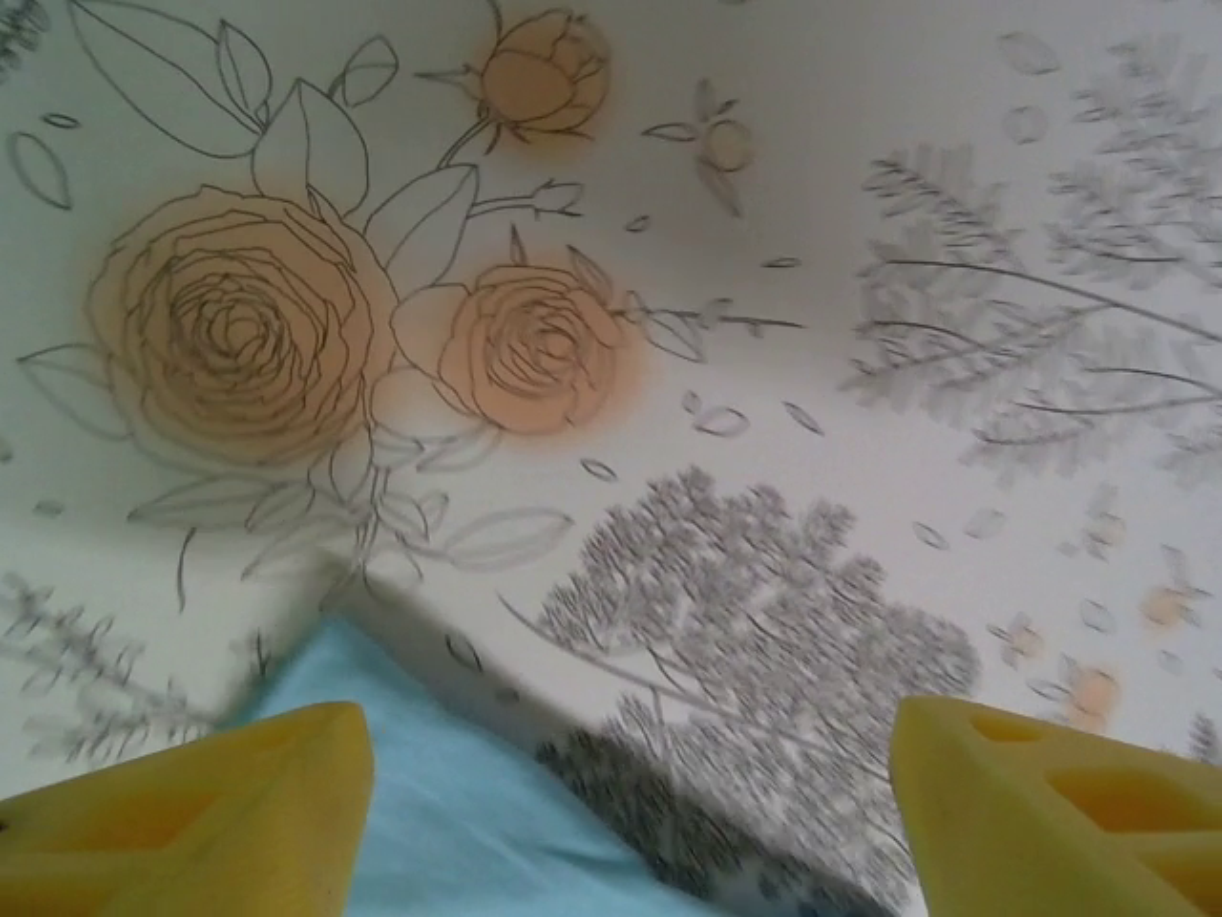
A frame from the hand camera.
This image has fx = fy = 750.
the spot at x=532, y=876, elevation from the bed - 0.0 inches.
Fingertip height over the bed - 1.4 inches.
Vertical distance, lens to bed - 4.6 inches.
